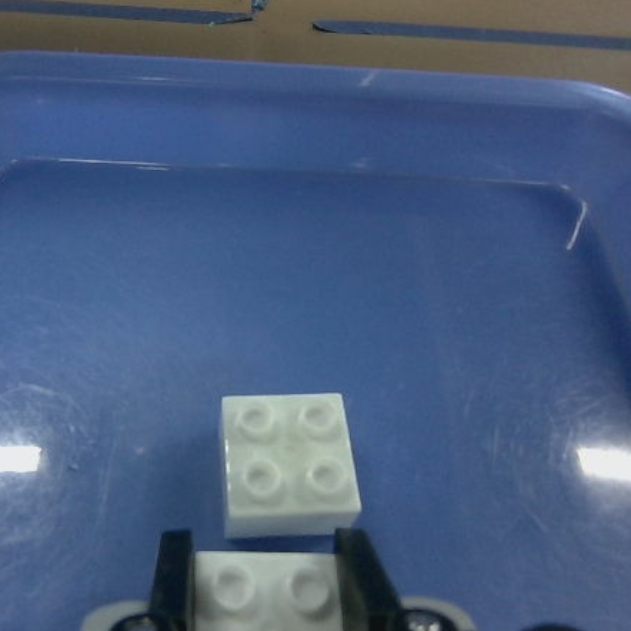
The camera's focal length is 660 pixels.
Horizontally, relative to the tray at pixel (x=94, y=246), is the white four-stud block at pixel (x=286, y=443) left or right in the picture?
Right.

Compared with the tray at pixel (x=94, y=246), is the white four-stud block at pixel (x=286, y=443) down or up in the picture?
Down.

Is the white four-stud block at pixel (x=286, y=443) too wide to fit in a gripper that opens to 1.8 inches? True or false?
False.

